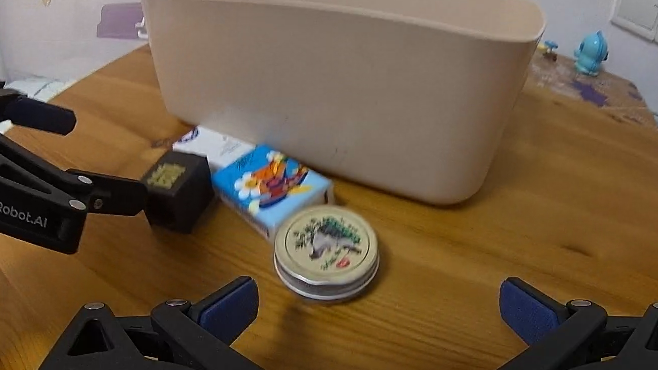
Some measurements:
Does the left side of the frame lie nearer to the blue toy than the right side does?
Answer:
No
In a horizontally mirrored copy of this shot, the blue toy sits on which side of the cube at (177, 188), left or right?
Answer:
Left
Does the blue toy fall short of being as close to the camera as the cube at (177, 188)?
Answer:
Yes
